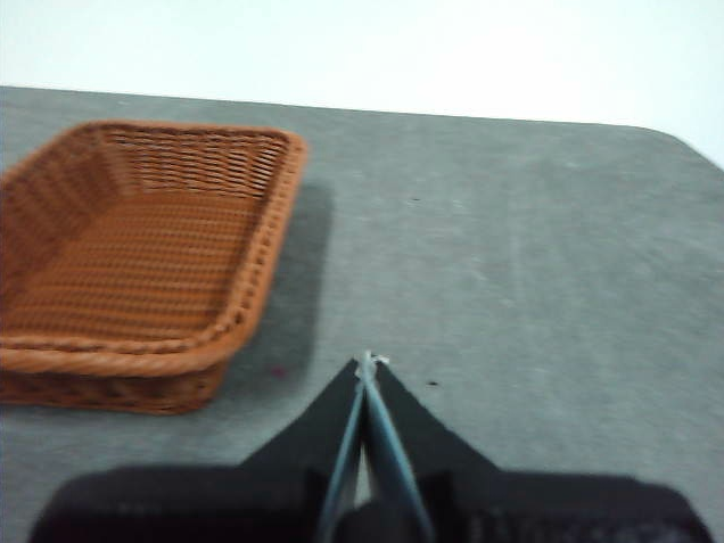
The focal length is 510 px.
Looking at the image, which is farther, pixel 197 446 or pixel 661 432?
pixel 661 432

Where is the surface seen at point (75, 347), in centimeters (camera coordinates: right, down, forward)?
(-11.4, 3.0, 20.8)

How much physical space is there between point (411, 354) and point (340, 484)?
22.8 centimetres

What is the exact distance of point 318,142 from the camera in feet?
1.973

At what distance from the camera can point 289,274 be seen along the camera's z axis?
371 millimetres

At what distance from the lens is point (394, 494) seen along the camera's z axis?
87 millimetres

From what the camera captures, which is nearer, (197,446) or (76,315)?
(197,446)

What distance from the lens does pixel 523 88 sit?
0.693m

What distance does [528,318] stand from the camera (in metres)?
0.346

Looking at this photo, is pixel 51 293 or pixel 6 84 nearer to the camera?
pixel 51 293

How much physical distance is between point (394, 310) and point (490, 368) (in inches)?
2.95

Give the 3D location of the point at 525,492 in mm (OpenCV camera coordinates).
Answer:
(17, 24, 55)

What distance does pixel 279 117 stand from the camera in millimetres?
666

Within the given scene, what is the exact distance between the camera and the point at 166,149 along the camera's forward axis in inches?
16.63

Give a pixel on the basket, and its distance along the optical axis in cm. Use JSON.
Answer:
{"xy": [147, 260], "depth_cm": 36.7}

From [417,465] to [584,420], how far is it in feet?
0.755

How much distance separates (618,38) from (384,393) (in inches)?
27.99

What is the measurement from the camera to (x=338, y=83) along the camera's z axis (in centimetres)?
69.9
